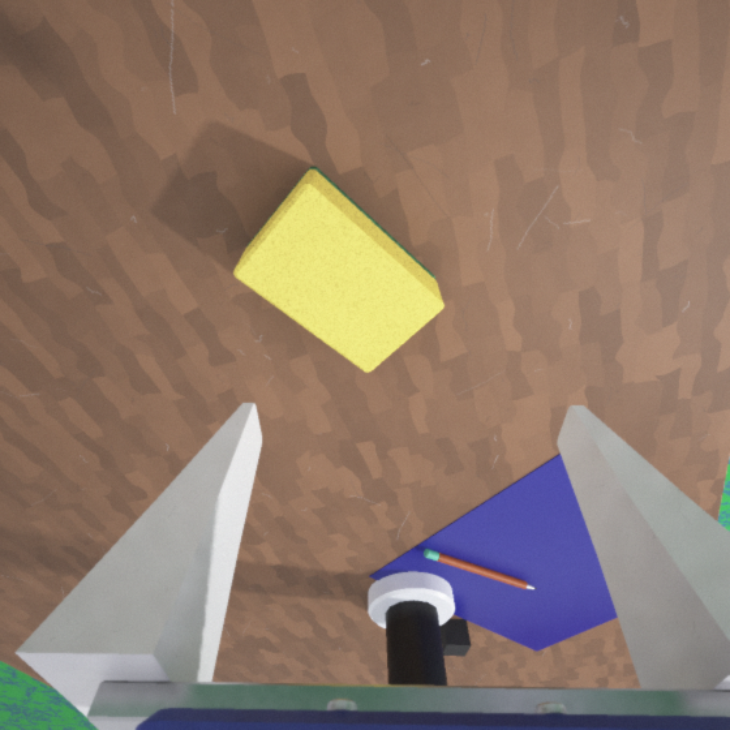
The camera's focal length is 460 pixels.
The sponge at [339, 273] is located 4 inches from the end effector's fingertips.
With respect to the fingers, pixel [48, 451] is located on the left.
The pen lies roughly 14 inches from the fingertips.
